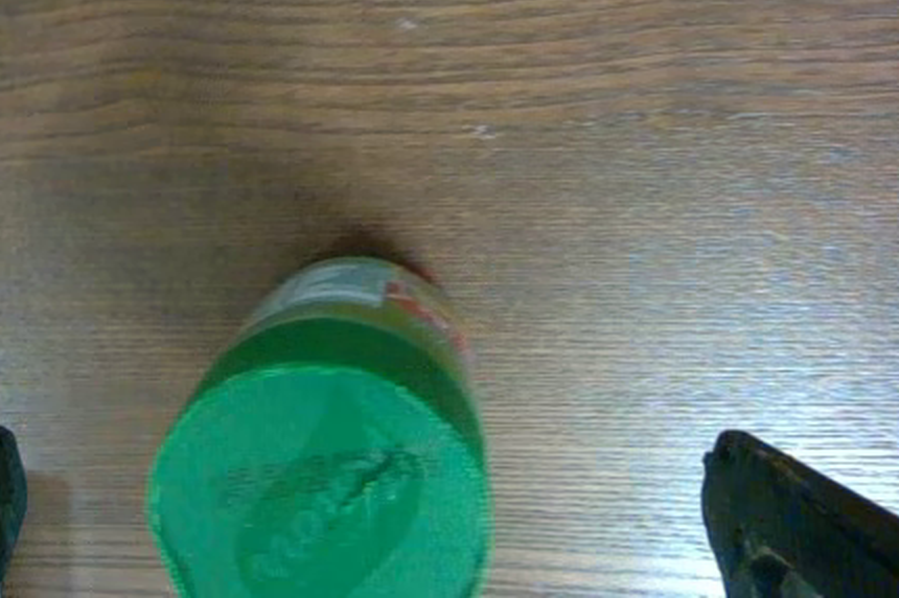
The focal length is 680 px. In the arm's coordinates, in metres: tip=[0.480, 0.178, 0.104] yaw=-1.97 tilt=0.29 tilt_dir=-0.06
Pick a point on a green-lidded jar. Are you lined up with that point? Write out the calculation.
Green-lidded jar: pixel (323, 502)
Where the gripper would land: (370, 392)
Error right in the picture ≈ -0.009 m
Error up in the picture ≈ -0.021 m
Picture right, in the arm's axes = (cos(yaw), sin(yaw)) = (cos(-1.97), sin(-1.97)) = (-0.389, -0.921)
Picture up, in the arm's axes = (-sin(yaw), cos(yaw)) = (0.921, -0.389)
Move = error right × picture right + error up × picture up = -0.009 × (-0.389, -0.921) + (-0.021) × (0.921, -0.389) = (-0.016, 0.016) m
Target = tip + move = (0.480, 0.178) + (-0.016, 0.016) = (0.464, 0.194) m
Length of the move = √((-0.016)² + 0.016²) = 0.023 m
Lined up (within 0.02 m)? 0.023 ≥ 0.02, so no
